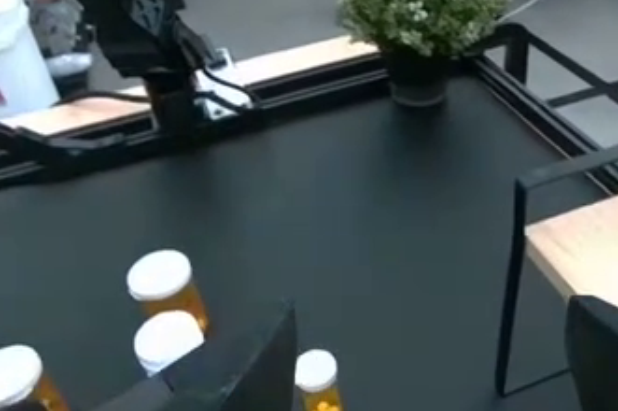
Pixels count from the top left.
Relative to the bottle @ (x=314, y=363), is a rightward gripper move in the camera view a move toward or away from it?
Away from
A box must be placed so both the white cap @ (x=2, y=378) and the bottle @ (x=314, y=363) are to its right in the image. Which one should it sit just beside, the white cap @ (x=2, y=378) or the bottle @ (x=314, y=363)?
The white cap
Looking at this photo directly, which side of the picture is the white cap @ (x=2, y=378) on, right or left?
Left
